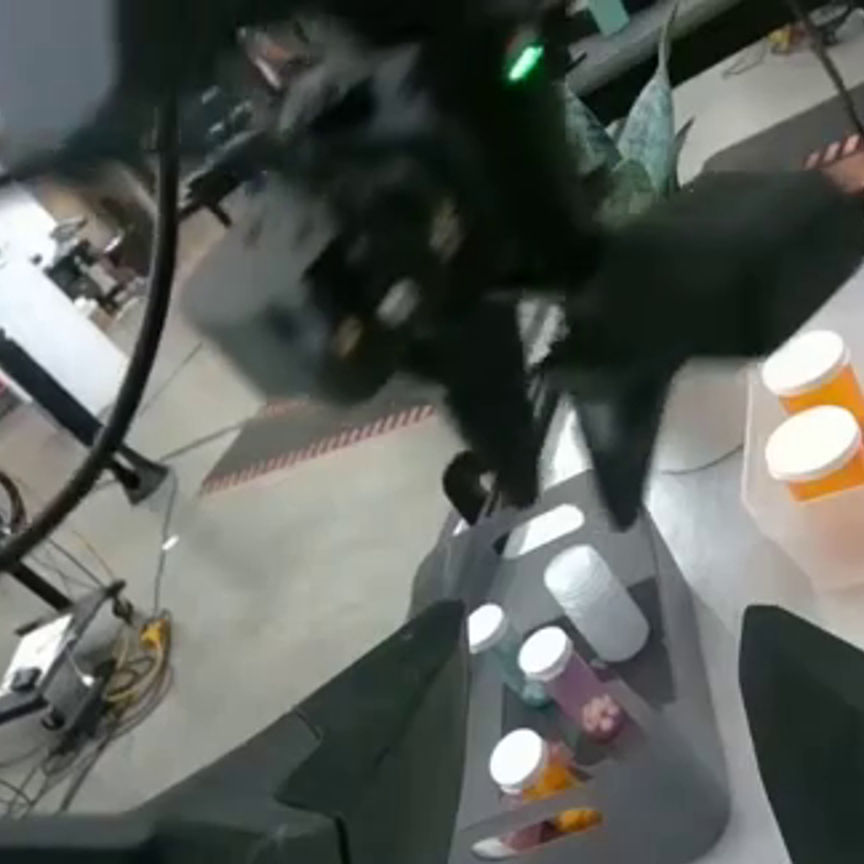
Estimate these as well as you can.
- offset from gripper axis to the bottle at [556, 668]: right 0.1 centimetres and down 16.4 centimetres
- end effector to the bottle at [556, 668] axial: 25.8 centimetres
